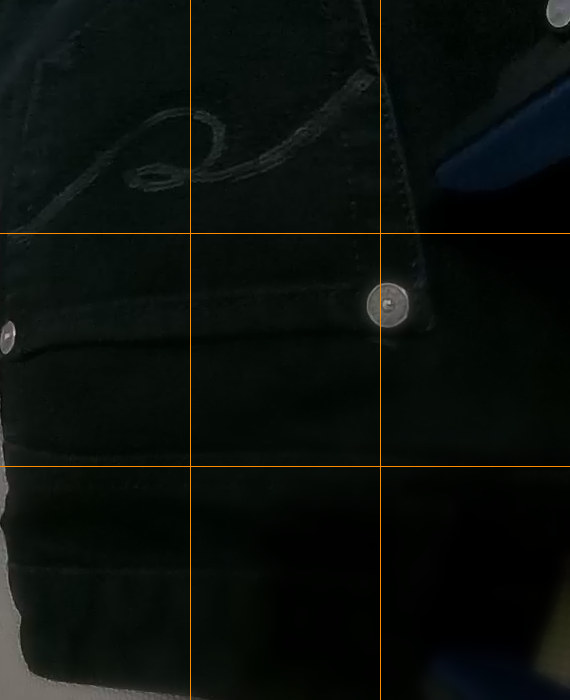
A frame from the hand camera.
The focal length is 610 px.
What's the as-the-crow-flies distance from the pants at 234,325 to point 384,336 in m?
approximately 0.035 m

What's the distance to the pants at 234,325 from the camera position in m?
approximately 0.140 m

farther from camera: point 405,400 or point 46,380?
point 46,380

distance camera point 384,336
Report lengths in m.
approximately 0.128 m

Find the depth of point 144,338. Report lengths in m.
approximately 0.147 m

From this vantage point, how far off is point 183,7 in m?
approximately 0.153 m

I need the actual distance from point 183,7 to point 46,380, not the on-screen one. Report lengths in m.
approximately 0.113 m

